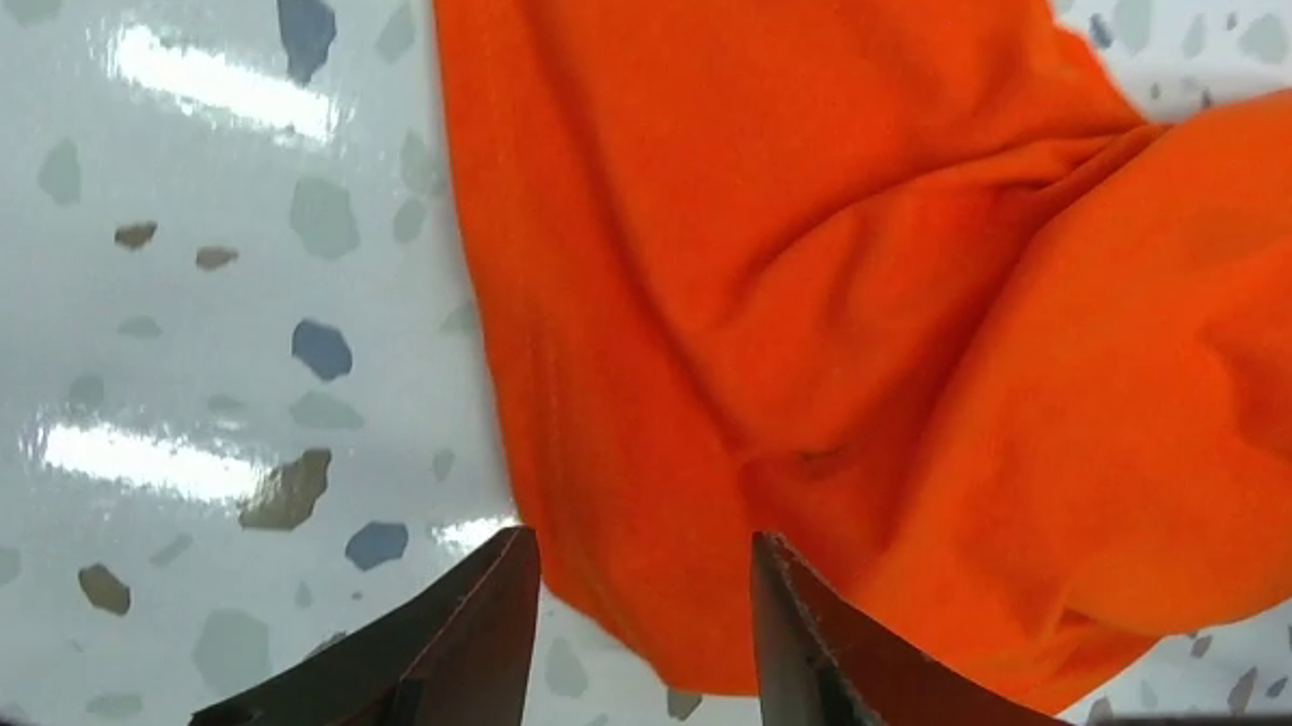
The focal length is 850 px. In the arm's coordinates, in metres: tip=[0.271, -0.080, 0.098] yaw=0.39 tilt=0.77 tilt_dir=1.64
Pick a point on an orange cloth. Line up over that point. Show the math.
Orange cloth: at (843, 271)
Spot straight below the gripper: (575, 475)
Gap right in the picture ≈ 0.072 m
Gap up in the picture ≈ 0.051 m
Picture right, in the arm's axes = (cos(yaw), sin(yaw)) = (cos(0.39), sin(0.39)) = (0.925, 0.380)
Picture up, in the arm's axes = (-sin(yaw), cos(yaw)) = (-0.380, 0.925)
Move = gap right × picture right + gap up × picture up = 0.072 × (0.925, 0.380) + 0.051 × (-0.380, 0.925) = (0.047, 0.075) m
Target = tip + move = (0.271, -0.080) + (0.047, 0.075) = (0.318, -0.005) m
Length of the move = √(0.047² + 0.075²) = 0.089 m
Lined up already (within 0.02 m)? 0.089 ≥ 0.02, so no
